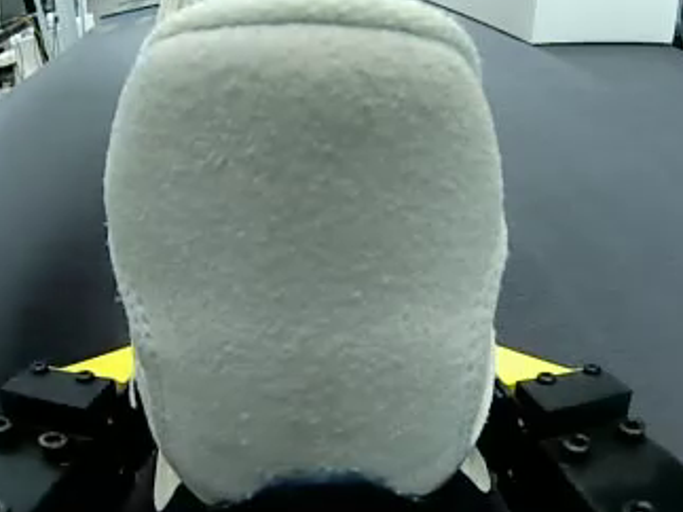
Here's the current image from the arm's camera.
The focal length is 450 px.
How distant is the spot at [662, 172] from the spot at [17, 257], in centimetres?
roughly 39 centimetres
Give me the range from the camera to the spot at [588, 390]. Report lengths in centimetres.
roughly 8 centimetres
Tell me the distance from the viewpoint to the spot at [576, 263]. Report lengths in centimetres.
roughly 18 centimetres
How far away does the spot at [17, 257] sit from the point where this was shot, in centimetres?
roughly 20 centimetres
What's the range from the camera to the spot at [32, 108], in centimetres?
roughly 39 centimetres
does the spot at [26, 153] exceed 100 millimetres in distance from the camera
yep
